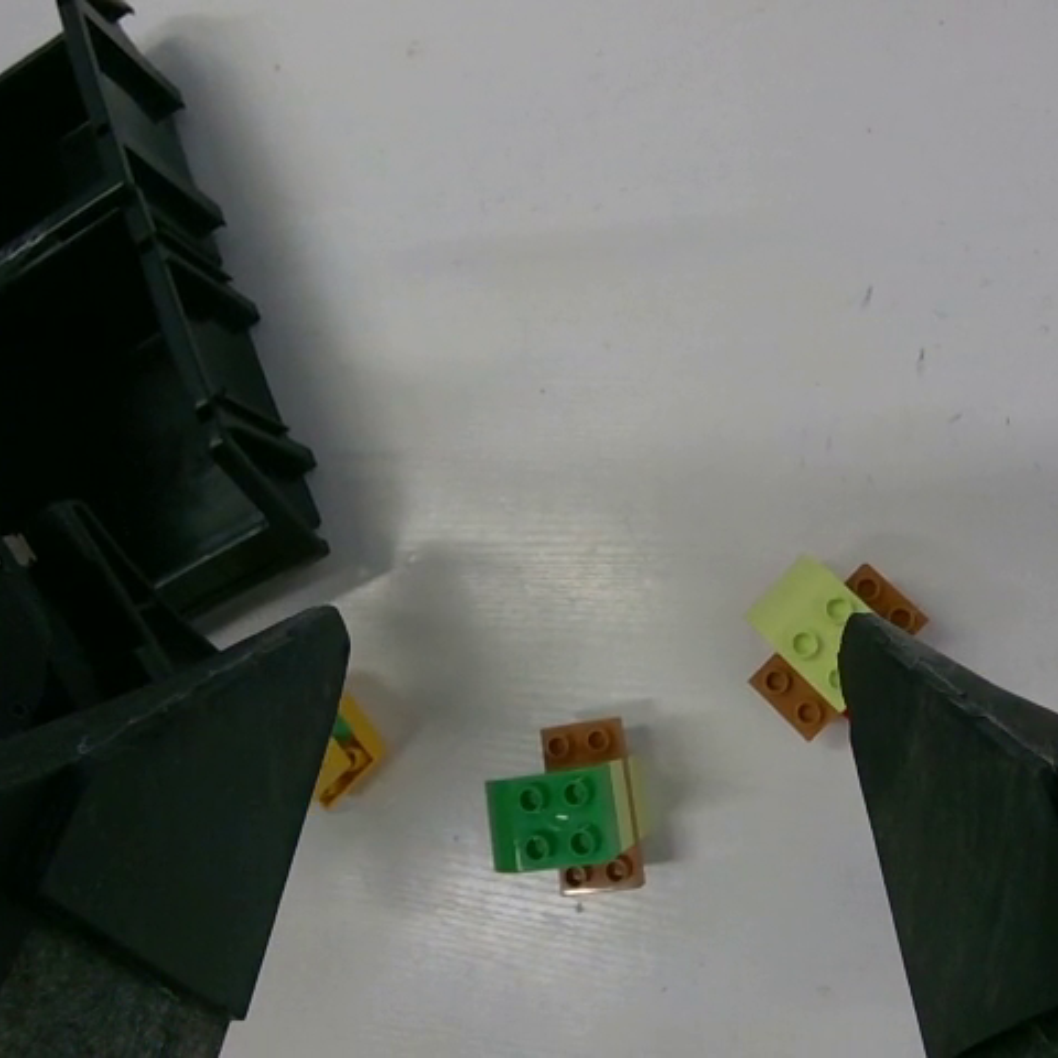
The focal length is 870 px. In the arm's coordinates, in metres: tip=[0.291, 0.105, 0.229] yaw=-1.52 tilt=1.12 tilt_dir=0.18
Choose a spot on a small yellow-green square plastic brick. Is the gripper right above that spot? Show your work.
Small yellow-green square plastic brick: at (805, 611)
Going straight down, the gripper lands at: (748, 686)
Offset right in the image ≈ 0.028 m
Offset up in the image ≈ 0.022 m
Image right, in the arm's axes = (cos(yaw), sin(yaw)) = (cos(-1.52), sin(-1.52)) = (0.051, -0.999)
Image up, in the arm's axes = (-sin(yaw), cos(yaw)) = (0.999, 0.051)
Move = offset right * image right + offset up * image up = 0.028 * (0.051, -0.999) + 0.022 * (0.999, 0.051) = (0.023, -0.027) m
Target = tip + move = (0.291, 0.105) + (0.023, -0.027) = (0.314, 0.078) m
Length of the move = sqrt(0.023^2 + (-0.027)^2) = 0.035 m
Lined up (within 0.02 m)? 0.035 >= 0.02, so no
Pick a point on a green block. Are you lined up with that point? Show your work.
Green block: at (560, 816)
Going straight down, the gripper lands at: (748, 686)
Offset right in the image ≈ -0.057 m
Offset up in the image ≈ -0.047 m
Image right, in the arm's axes = (cos(yaw), sin(yaw)) = (cos(-1.52), sin(-1.52)) = (0.051, -0.999)
Image up, in the arm's axes = (-sin(yaw), cos(yaw)) = (0.999, 0.051)
Move = offset right * image right + offset up * image up = -0.057 * (0.051, -0.999) + (-0.047) * (0.999, 0.051) = (-0.050, 0.055) m
Target = tip + move = (0.291, 0.105) + (-0.050, 0.055) = (0.241, 0.160) m
Length of the move = sqrt((-0.050)^2 + 0.055^2) = 0.074 m
Lined up (within 0.02 m)? 0.074 >= 0.02, so no
